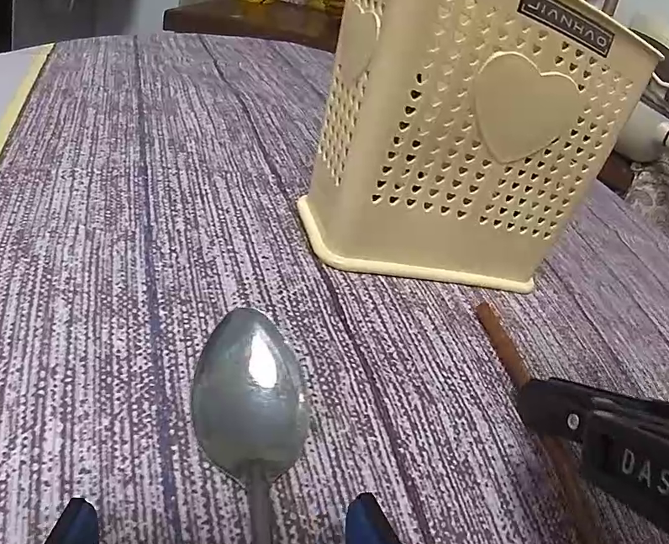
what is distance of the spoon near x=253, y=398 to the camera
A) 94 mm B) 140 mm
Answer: B
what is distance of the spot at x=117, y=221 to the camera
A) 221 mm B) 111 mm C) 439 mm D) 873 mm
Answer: A
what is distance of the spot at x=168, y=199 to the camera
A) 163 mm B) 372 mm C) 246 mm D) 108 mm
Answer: C
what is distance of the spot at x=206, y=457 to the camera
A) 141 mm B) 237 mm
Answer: A
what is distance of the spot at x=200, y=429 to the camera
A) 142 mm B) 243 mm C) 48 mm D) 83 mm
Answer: A
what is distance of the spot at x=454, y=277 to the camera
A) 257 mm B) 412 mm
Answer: A
